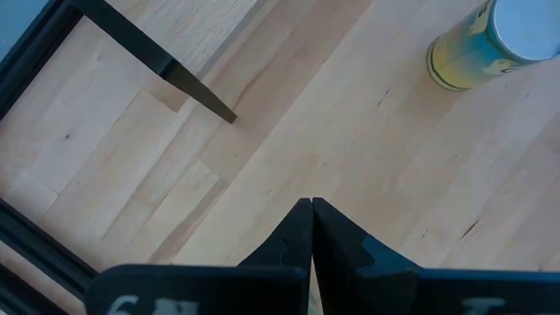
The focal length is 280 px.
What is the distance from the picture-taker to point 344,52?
31.0 centimetres

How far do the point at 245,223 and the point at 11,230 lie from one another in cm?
24.4

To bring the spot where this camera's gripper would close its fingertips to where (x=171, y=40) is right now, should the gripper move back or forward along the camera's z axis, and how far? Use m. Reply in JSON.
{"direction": "forward", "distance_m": 0.052}

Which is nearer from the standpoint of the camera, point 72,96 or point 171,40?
point 171,40

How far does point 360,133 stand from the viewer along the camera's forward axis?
0.31 metres

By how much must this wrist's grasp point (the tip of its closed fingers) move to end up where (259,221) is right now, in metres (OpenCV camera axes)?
(-0.035, 0.048, 0.199)

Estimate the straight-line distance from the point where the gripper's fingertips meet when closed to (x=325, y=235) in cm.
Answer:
2.9

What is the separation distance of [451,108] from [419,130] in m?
0.04

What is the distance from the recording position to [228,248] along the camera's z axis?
1.011ft

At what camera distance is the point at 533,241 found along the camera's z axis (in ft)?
1.02

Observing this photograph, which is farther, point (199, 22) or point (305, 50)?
point (305, 50)

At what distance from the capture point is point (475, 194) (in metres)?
0.31

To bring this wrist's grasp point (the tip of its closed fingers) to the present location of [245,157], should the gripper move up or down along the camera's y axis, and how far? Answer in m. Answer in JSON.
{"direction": "up", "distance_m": 0.023}

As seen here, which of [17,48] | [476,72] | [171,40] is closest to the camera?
[171,40]

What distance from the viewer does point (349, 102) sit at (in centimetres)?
31.0

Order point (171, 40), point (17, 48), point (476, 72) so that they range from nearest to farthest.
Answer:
point (171, 40) → point (476, 72) → point (17, 48)

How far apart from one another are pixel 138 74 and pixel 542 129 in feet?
1.47

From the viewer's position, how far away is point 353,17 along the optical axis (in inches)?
12.22

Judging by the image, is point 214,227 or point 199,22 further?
point 214,227

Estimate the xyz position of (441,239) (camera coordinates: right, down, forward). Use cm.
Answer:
(17.5, 8.7, 31.0)

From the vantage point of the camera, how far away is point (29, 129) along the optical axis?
307mm

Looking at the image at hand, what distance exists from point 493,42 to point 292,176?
0.689 feet

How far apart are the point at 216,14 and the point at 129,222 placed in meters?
0.25

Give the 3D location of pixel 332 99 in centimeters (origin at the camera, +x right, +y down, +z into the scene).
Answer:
(5.4, -6.7, 31.0)

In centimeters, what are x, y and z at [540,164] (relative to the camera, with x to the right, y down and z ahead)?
(28.6, 0.4, 31.0)

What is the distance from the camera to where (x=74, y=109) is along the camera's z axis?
308 mm

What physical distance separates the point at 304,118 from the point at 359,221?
12.8cm
